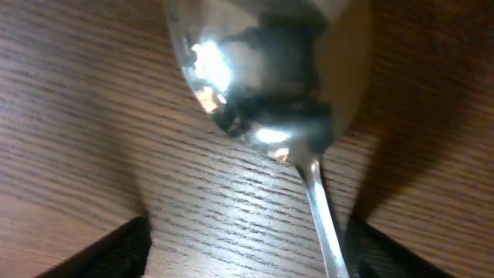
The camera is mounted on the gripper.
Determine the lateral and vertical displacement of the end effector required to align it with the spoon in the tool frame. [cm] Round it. 1 centimetre right and 6 centimetres up
